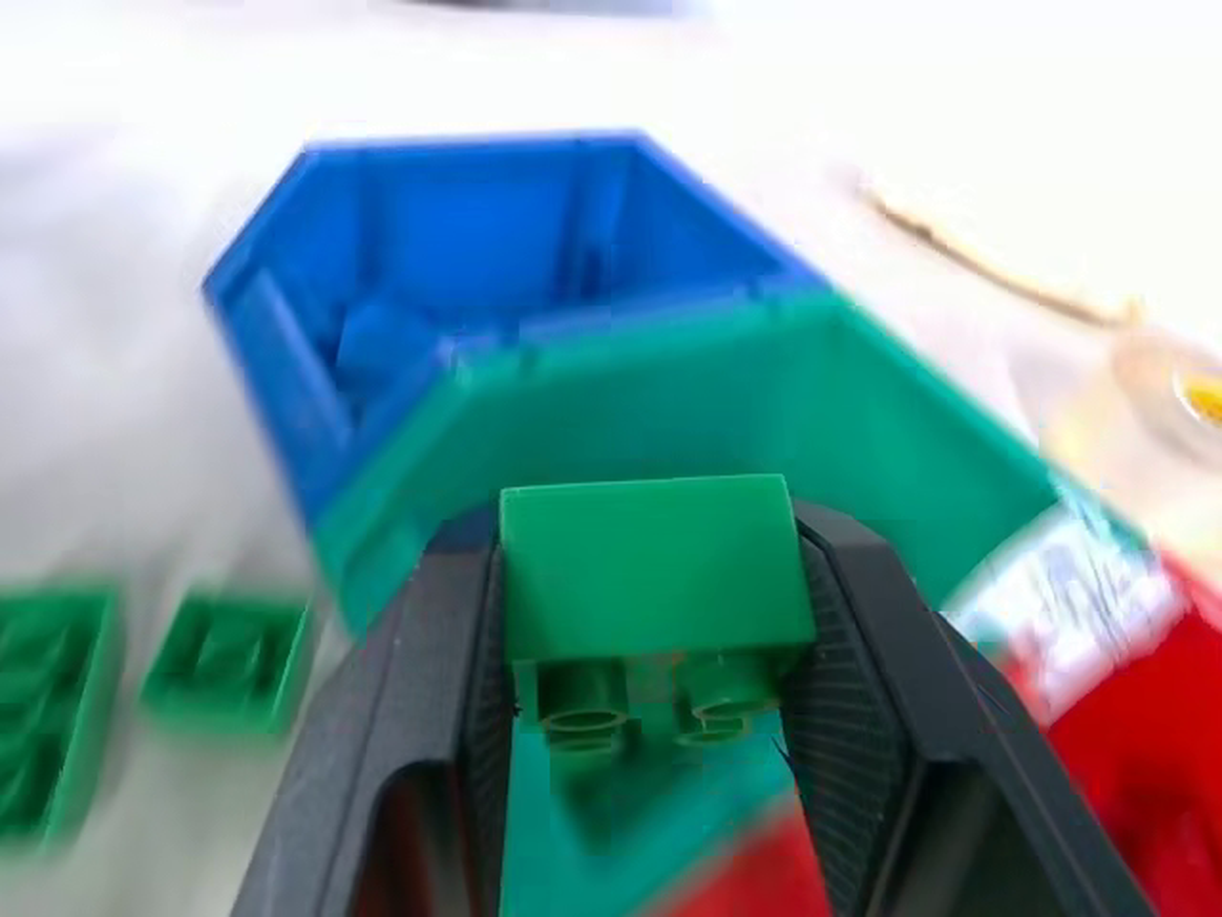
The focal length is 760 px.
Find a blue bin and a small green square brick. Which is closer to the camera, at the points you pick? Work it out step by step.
Blue bin: at (392, 262), depth ≈ 26.6 cm
Small green square brick: at (231, 667), depth ≈ 16.8 cm
Depths: 16.8 < 26.6
Answer: small green square brick
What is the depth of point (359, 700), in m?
0.061
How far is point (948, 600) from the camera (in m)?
0.207
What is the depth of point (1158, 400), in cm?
29.8
